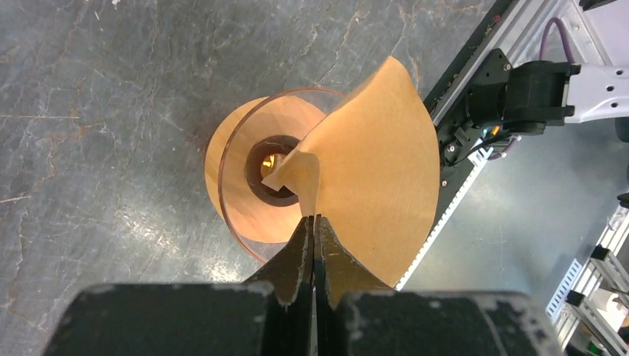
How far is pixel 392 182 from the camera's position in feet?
0.547

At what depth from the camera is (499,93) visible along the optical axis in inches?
17.91

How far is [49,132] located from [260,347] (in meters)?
0.393

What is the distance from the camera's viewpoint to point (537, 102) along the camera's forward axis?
39.3 centimetres

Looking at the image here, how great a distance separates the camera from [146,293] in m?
0.033

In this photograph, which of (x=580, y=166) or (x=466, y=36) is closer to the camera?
(x=466, y=36)

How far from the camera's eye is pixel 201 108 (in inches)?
14.82

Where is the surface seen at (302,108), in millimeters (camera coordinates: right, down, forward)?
(-9, -57, 273)

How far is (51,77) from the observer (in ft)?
1.058

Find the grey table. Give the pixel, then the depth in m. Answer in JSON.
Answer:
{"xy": [102, 110], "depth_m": 0.340}

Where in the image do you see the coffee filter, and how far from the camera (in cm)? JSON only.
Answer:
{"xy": [372, 172], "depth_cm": 16.4}

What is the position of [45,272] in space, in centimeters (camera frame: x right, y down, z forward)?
(-27.2, 9.6, 33.6)

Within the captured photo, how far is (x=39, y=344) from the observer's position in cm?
34.0

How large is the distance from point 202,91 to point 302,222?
0.296 meters

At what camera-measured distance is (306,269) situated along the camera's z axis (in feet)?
0.288

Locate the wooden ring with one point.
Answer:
(212,158)

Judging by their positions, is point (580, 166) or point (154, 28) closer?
point (154, 28)

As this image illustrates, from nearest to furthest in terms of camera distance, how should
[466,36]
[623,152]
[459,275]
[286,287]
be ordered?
1. [286,287]
2. [466,36]
3. [459,275]
4. [623,152]

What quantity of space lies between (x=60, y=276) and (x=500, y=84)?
58.1cm

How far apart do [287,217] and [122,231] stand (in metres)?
0.203

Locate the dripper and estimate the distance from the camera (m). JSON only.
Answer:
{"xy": [237, 206], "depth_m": 0.262}
